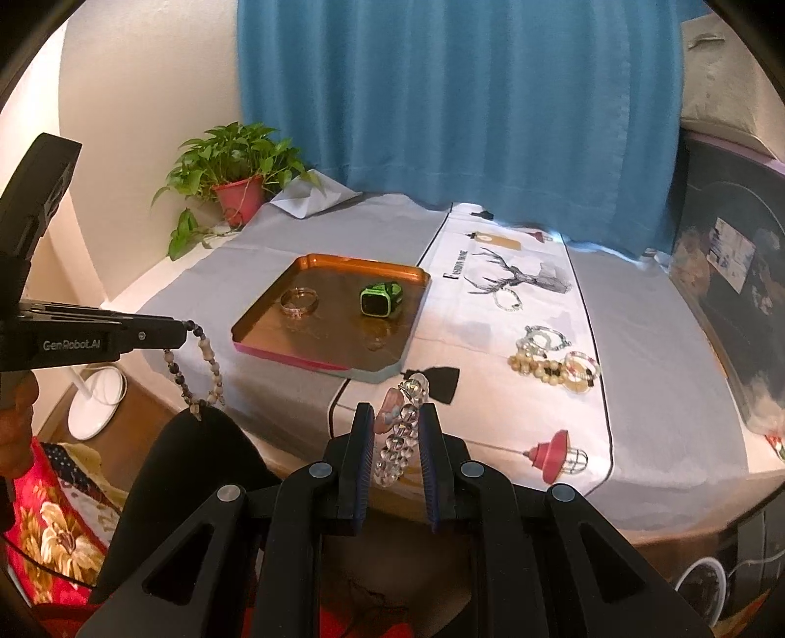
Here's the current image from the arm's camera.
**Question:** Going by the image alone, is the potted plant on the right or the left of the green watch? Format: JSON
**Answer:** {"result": "left"}

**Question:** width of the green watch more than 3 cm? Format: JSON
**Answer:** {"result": true}

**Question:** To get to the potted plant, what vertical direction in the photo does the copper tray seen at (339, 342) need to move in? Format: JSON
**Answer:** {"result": "up"}

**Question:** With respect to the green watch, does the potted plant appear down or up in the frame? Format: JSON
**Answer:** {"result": "up"}

